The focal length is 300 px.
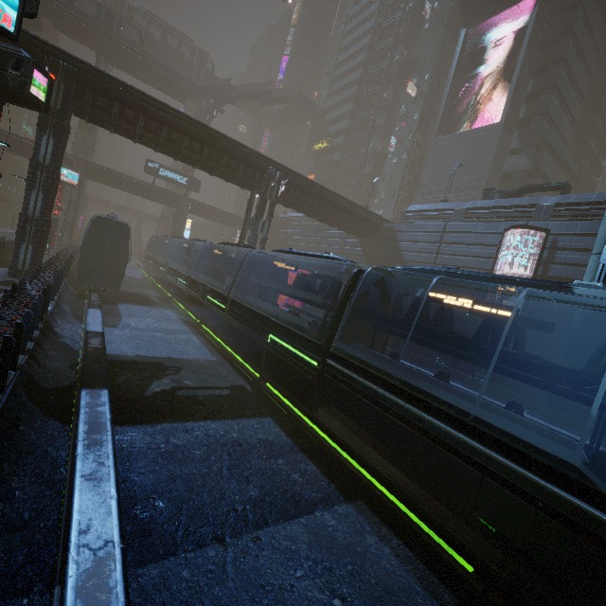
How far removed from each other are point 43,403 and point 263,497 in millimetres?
6110

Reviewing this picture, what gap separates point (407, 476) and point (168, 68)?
6100cm

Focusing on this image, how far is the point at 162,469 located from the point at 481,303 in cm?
795

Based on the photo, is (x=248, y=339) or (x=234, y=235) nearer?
(x=248, y=339)

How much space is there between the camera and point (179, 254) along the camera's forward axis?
27.3 meters

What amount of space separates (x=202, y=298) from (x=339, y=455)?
13679mm

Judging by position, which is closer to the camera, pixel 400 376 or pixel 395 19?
pixel 400 376

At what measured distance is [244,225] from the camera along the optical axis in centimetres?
2648

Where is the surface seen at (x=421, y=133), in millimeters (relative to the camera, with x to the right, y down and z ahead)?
(18506, -26469, 47188)

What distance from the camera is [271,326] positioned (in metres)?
12.1

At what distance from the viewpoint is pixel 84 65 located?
53.2ft

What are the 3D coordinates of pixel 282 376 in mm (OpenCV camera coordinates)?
(-749, 2698, 11141)

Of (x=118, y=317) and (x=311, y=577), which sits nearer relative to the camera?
(x=311, y=577)

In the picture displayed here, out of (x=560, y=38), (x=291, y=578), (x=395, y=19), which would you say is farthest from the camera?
(x=395, y=19)

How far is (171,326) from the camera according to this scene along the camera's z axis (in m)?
20.0

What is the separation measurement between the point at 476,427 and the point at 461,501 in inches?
57.5

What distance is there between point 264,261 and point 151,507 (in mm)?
12128

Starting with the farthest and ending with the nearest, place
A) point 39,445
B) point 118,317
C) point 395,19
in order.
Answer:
point 395,19, point 118,317, point 39,445

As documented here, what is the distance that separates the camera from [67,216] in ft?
134

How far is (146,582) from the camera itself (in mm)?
4629

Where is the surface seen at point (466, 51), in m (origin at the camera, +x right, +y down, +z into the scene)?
(22.62, -34.82, 41.97)

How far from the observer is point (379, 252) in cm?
3127

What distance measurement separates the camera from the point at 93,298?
61.4 feet
